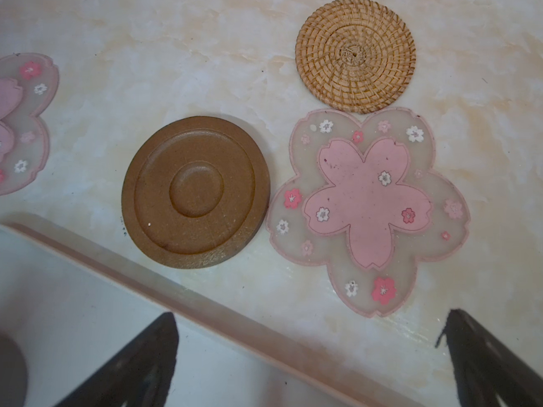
Does the tan rattan coaster at [355, 47] come before or after the image centre in a left-to-right scan?
(A) before (B) after
Answer: B
Would someone who claims the tan rattan coaster at [355, 47] lies right of the image centre be mistaken?
(A) yes (B) no
Answer: B
